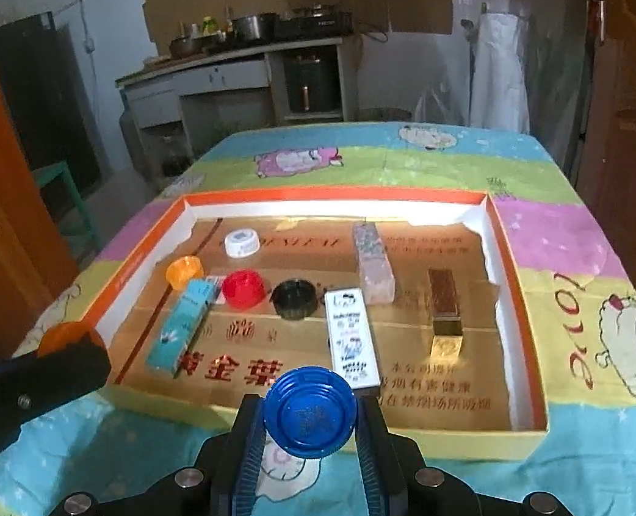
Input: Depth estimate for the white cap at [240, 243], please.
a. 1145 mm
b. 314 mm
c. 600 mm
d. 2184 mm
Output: b.
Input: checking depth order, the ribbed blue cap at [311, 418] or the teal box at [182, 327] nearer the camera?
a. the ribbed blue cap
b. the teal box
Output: a.
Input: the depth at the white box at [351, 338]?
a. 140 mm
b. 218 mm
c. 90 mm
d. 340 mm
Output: b.
